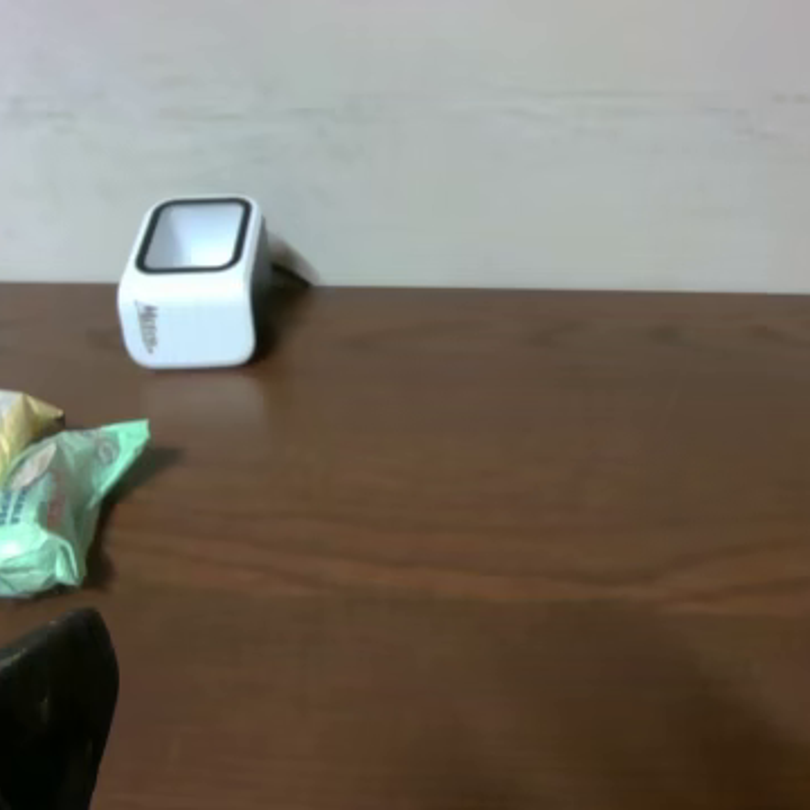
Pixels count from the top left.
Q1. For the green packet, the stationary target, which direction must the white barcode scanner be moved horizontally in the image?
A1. left

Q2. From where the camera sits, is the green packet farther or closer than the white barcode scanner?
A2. closer

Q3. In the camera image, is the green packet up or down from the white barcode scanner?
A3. down

